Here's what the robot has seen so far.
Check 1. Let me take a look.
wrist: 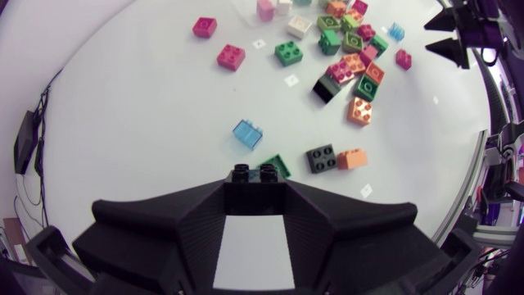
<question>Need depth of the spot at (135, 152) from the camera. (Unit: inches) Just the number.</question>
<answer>9.8</answer>
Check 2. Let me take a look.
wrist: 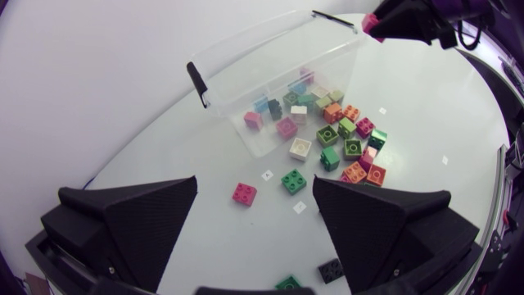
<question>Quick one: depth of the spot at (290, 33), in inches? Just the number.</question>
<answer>14.5</answer>
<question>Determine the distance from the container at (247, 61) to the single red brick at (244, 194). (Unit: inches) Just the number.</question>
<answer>10.4</answer>
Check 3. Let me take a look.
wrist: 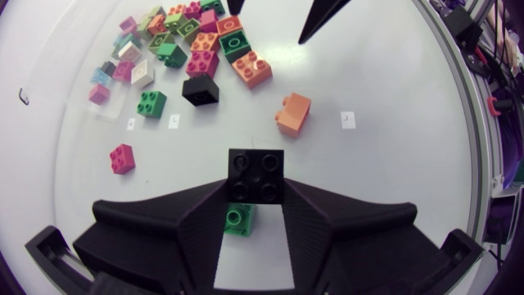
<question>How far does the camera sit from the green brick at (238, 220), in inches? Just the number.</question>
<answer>6.0</answer>
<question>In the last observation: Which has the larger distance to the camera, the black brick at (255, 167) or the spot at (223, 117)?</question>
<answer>spot at (223, 117)</answer>
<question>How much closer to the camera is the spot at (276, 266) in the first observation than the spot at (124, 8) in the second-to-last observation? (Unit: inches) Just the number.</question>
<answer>3.3</answer>
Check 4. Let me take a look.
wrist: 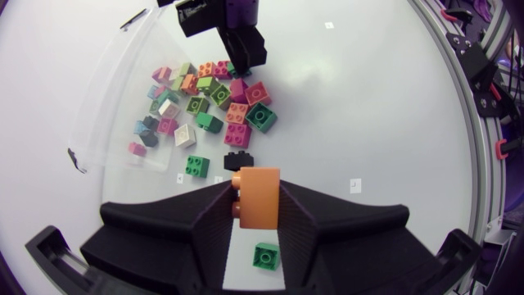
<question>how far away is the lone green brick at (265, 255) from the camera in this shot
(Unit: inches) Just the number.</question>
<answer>8.0</answer>
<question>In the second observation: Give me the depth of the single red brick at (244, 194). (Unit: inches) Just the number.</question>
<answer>11.9</answer>
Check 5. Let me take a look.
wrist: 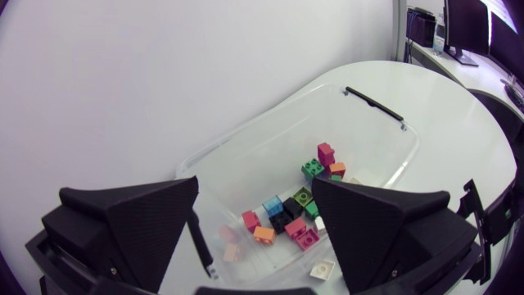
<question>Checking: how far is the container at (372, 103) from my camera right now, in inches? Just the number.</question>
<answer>8.8</answer>
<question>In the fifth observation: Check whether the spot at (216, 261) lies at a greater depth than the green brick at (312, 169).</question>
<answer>no</answer>
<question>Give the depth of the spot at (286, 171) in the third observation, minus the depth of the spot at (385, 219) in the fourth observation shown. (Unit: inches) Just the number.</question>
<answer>5.4</answer>
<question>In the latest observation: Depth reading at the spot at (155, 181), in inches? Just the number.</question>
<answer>16.9</answer>
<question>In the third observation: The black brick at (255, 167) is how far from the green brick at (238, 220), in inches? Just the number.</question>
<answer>2.9</answer>
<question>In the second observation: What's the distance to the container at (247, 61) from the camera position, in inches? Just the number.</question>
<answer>14.5</answer>
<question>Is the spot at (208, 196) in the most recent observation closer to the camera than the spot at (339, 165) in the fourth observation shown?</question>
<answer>no</answer>
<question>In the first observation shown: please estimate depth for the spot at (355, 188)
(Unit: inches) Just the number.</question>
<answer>9.0</answer>
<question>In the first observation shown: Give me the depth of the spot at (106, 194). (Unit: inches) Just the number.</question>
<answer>9.3</answer>
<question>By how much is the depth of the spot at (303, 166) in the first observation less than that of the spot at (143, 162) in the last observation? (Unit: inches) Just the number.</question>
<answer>6.0</answer>
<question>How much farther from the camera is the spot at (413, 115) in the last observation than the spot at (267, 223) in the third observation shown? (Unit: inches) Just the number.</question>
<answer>9.3</answer>
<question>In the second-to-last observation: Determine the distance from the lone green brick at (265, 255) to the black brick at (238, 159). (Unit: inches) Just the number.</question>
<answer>5.3</answer>
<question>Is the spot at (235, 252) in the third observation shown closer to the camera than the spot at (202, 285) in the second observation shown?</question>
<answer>yes</answer>
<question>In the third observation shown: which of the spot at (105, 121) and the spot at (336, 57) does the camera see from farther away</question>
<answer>spot at (105, 121)</answer>
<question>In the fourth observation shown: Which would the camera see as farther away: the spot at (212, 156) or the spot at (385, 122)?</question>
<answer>spot at (212, 156)</answer>
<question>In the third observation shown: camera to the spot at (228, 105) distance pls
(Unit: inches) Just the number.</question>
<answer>8.0</answer>
